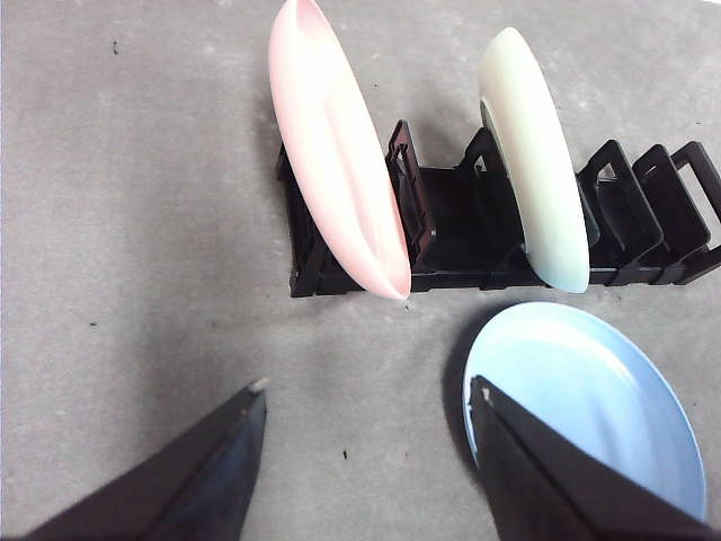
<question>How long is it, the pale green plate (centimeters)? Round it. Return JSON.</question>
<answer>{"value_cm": 18}</answer>
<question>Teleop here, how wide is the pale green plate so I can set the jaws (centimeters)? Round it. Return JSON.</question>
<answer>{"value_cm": 4}</answer>
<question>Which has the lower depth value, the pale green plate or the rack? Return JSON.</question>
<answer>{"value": "pale green plate"}</answer>
